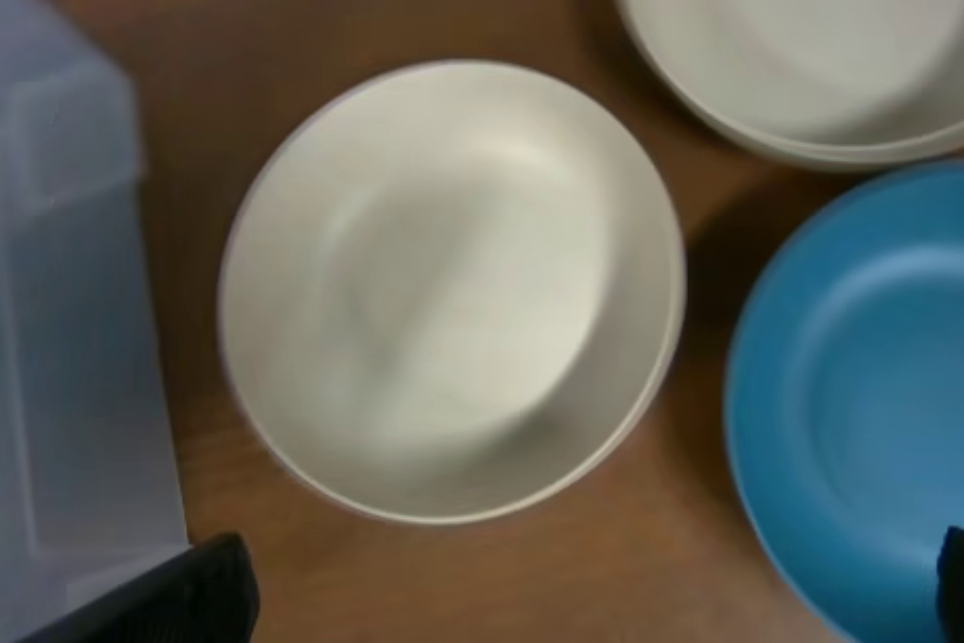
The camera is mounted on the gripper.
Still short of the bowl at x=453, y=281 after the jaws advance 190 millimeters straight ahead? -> Yes.
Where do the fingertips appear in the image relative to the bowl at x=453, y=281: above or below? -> Below.
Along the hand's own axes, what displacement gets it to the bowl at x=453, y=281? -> Left by 6.5 centimeters, then down by 5.2 centimeters, then forward by 24.6 centimeters.
